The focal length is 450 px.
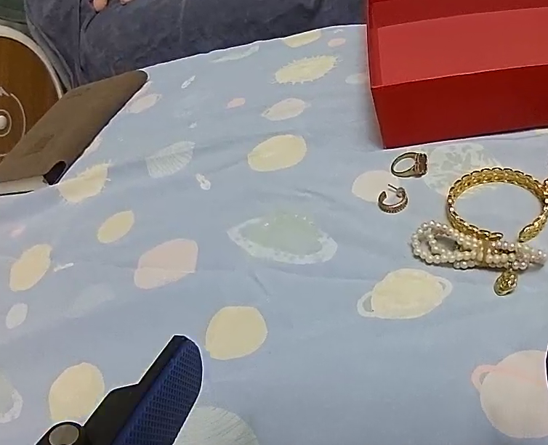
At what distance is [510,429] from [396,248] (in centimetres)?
11.5

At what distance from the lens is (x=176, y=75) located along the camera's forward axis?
531mm

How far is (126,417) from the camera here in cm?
8.5

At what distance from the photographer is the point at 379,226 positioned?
250 millimetres

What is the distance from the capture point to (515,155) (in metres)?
0.253

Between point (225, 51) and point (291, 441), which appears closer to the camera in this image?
point (291, 441)

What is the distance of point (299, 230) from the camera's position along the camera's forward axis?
0.269 meters

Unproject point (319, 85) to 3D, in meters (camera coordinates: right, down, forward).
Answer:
(0.038, -0.124, 0.394)

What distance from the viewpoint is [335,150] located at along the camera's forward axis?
31.5 centimetres

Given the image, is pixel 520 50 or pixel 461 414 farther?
pixel 520 50

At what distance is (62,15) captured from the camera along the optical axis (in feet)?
3.586

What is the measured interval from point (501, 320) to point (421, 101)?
150mm

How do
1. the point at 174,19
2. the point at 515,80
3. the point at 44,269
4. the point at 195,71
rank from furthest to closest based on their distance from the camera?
the point at 174,19
the point at 195,71
the point at 44,269
the point at 515,80

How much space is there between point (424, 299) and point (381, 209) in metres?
0.070

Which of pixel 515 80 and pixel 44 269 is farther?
pixel 44 269

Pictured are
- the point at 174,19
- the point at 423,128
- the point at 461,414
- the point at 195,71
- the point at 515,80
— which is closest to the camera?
the point at 461,414

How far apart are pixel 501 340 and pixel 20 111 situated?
121.5 centimetres

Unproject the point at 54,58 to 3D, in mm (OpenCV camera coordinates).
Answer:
(-653, -452, 1124)

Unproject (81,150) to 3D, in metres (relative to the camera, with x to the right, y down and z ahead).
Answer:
(-0.215, -0.076, 0.459)

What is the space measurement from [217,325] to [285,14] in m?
0.829

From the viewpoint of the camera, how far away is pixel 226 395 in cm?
20.5

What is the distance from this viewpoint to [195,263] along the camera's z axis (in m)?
0.277

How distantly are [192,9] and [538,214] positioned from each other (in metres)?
0.957
